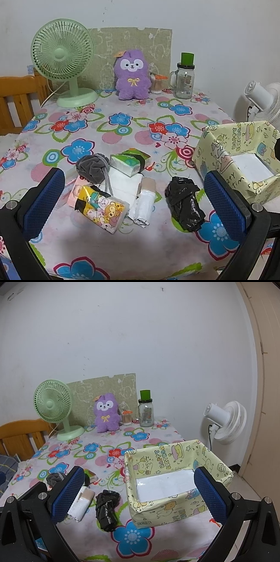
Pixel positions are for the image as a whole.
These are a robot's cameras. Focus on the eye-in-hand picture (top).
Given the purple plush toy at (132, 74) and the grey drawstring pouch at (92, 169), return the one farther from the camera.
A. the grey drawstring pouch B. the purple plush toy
B. the purple plush toy
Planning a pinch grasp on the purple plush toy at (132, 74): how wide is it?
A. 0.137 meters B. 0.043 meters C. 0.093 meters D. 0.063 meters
A. 0.137 meters
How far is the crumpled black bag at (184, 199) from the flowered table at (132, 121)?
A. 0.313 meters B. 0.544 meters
A. 0.313 meters
